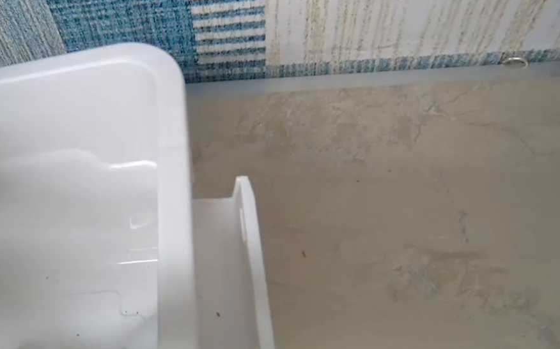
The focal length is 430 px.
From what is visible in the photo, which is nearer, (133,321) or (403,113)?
(133,321)

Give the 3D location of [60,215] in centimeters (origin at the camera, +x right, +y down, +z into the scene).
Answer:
(-15.8, 2.7, 28.5)

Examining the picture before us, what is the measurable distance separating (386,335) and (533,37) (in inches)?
11.51

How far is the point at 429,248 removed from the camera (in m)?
0.34

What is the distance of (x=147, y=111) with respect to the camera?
22.0cm

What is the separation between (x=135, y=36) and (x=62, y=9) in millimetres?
76

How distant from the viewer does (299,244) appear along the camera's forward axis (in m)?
0.34

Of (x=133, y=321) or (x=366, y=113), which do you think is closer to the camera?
(x=133, y=321)

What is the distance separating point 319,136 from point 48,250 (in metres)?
0.25

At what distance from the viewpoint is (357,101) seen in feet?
1.39

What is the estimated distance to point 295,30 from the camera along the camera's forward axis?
1.439 feet

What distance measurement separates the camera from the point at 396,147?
0.40m

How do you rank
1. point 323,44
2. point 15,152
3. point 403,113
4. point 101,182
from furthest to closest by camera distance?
point 323,44 > point 403,113 > point 101,182 > point 15,152

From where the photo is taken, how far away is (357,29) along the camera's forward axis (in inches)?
17.44

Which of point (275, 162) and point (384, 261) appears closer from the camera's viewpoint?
point (384, 261)

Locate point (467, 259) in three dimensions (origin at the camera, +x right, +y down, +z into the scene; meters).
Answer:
(0.121, 0.057, 0.341)

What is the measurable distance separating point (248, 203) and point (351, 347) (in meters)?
0.17

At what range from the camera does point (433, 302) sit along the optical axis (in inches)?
12.67

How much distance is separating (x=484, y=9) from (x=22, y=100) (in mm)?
384

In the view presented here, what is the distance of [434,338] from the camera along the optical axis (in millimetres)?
308

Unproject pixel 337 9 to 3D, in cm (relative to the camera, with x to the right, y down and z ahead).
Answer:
(4.4, -13.6, 42.8)

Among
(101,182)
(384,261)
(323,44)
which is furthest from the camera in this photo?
(323,44)

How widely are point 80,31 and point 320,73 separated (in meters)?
0.25
